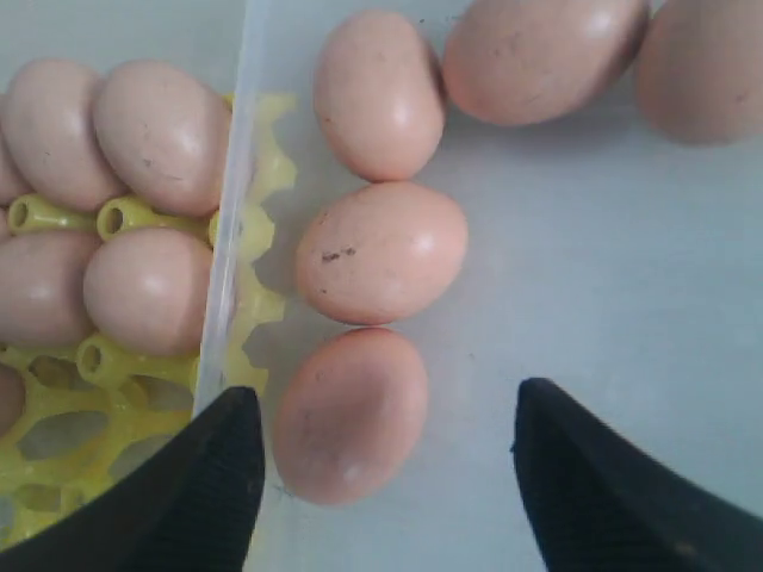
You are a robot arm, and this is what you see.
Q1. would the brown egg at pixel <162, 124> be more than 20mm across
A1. yes

